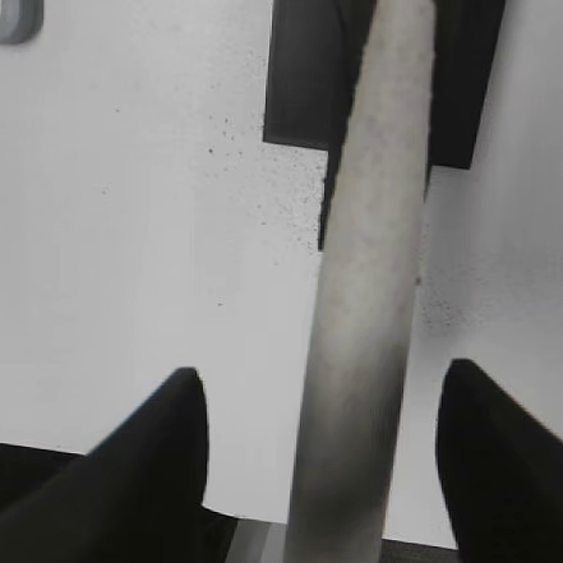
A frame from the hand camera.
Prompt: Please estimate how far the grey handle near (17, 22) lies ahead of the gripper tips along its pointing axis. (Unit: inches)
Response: 5.8

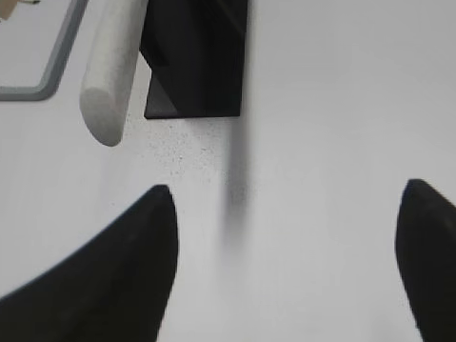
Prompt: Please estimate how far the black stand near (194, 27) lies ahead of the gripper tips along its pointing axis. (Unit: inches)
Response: 10.0

